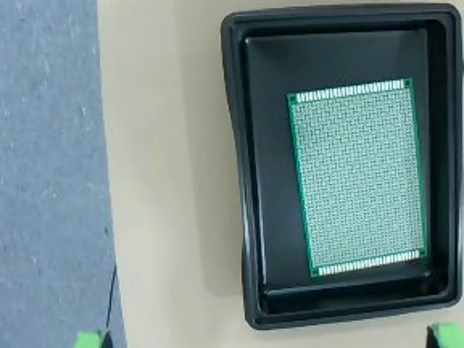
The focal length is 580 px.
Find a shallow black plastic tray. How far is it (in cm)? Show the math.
Position in the image: (282, 52)
Opposite edges: (338, 7), (365, 317)
Size in pixels = sqrt((365 - 338)^2 + (317 - 7)^2) = 311 px
True size: about 18.8 cm
Depth = focal length * true size / size in pixels = 580 * 18.8 / 311 = 35.1 cm
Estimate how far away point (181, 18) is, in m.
0.336
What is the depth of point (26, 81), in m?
1.163
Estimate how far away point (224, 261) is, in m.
0.366
